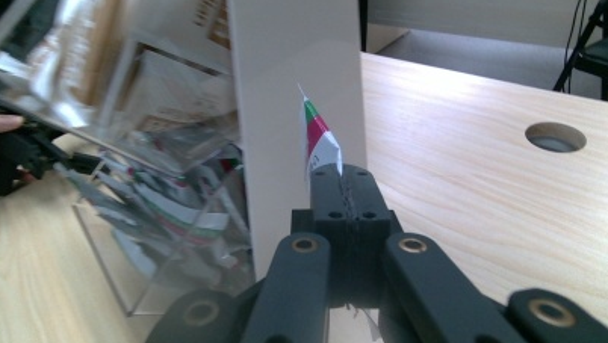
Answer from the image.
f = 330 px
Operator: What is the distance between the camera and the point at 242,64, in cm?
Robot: approximately 15.0 centimetres
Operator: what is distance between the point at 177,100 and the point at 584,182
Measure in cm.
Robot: approximately 31.7 centimetres
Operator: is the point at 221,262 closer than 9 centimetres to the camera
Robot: no
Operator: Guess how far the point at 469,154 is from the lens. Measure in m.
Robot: approximately 0.314 metres
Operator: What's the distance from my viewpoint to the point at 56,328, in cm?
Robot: approximately 26.1 centimetres
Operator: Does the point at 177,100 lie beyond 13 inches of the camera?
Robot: no
